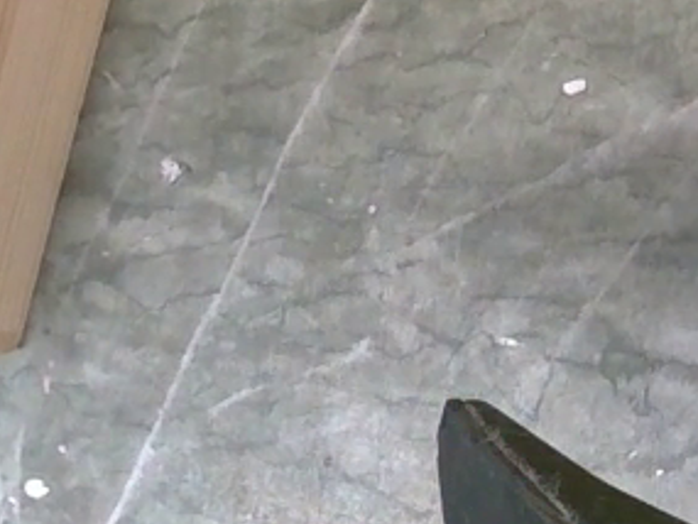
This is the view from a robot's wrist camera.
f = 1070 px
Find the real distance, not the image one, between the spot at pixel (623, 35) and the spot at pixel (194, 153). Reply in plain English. The actual distance between the spot at pixel (623, 35) and the spot at pixel (194, 153) is close to 10.1 centimetres.
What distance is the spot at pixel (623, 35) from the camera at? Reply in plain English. The spot at pixel (623, 35) has a depth from the camera of 20.3 centimetres.
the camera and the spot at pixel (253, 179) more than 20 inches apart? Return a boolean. false
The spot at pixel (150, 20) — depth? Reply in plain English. The distance between the lens and the spot at pixel (150, 20) is 25.8 centimetres.
